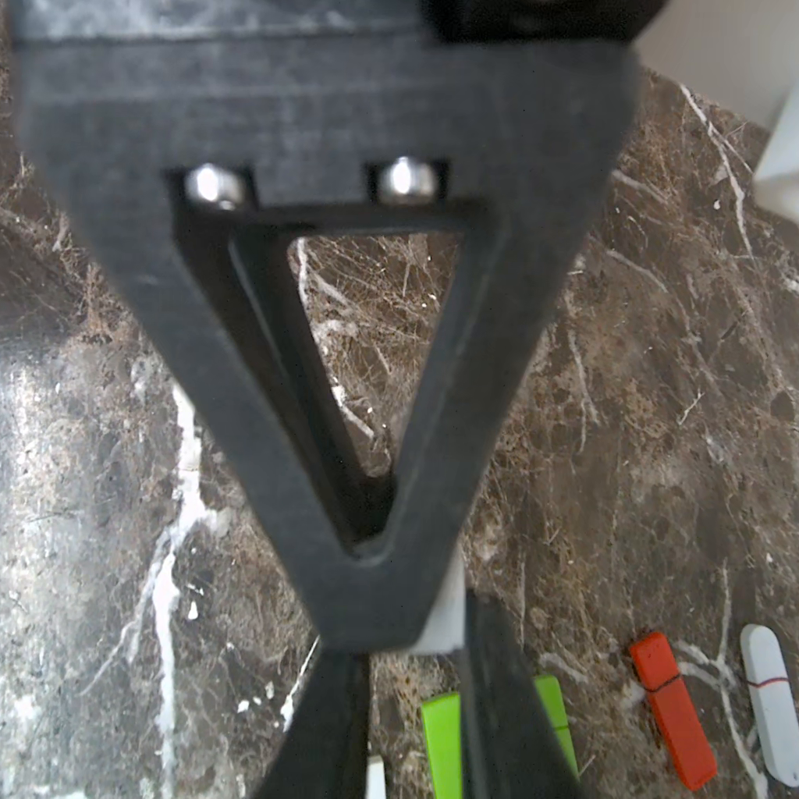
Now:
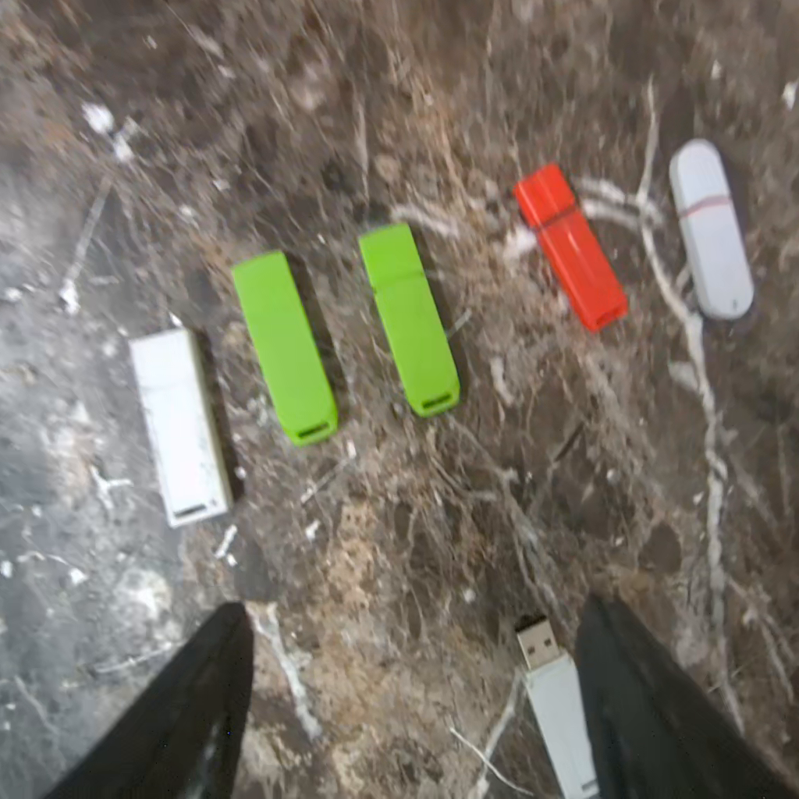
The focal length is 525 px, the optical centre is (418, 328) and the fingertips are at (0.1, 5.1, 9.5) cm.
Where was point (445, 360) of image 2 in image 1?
out of view
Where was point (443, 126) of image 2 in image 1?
[580, 585]
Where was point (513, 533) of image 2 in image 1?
out of view
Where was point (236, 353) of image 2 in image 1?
[411, 781]
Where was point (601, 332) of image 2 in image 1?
[695, 789]
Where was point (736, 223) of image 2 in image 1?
[793, 701]
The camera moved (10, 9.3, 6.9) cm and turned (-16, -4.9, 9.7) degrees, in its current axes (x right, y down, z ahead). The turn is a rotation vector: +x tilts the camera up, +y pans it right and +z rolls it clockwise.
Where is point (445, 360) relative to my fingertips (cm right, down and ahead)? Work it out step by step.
Match in image 1: out of view, so can't triangulate
Estimated depth: about 17.3 cm
Right of the camera = (x - centre x) * depth / focal length = (445 - 418) * 17.3 / 525 = 0.9 cm
Down from the camera = (y - centre y) * depth / focal length = (360 - 328) * 17.3 / 525 = 1.1 cm
From the fingertips = (right, down, depth) - fingertips = (0.9, 1.1, 17.3) - (0.1, 5.1, 9.5) = (0.8, -4.0, 7.8) cm
Would closing now pinch that exact spot? no
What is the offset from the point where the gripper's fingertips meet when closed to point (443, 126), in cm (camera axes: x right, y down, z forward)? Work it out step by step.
Match in image 1: (580, 585)
Lens distortion: small, but non-square pixels can throw off triangulation
Estimated depth: about 18.8 cm
Right of the camera: about 0.9 cm
Down from the camera: about -6.8 cm
From the fingertips = (right, down, depth) - fingertips = (0.9, -6.8, 18.8) - (0.1, 5.1, 9.5) = (0.8, -11.9, 9.3) cm
Would closing now pinch that exact spot? no
